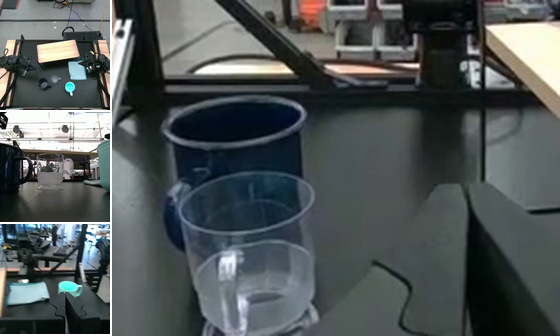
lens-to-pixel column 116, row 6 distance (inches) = 28.0
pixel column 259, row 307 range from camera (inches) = 13.9
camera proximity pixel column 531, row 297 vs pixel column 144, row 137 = pixel column 531, row 297
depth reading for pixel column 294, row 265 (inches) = 14.0
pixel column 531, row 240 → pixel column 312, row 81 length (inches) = 26.5
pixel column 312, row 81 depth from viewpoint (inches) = 29.2
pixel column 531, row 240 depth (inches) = 3.2
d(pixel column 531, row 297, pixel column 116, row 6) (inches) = 28.3
